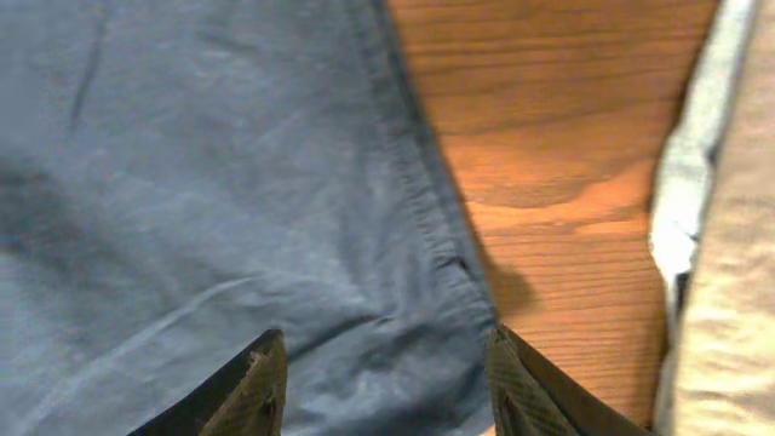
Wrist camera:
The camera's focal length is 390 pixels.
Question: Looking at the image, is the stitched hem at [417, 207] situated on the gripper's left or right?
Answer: To bring the tool in line with the stitched hem at [417, 207], nudge it right.

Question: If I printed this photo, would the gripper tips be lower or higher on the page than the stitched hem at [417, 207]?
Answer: The gripper tips are lower in the photo.

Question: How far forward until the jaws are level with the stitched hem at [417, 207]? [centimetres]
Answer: Projected onto the approach axis, the distance from the fingertips to the stitched hem at [417, 207] comes to 9.6 cm.

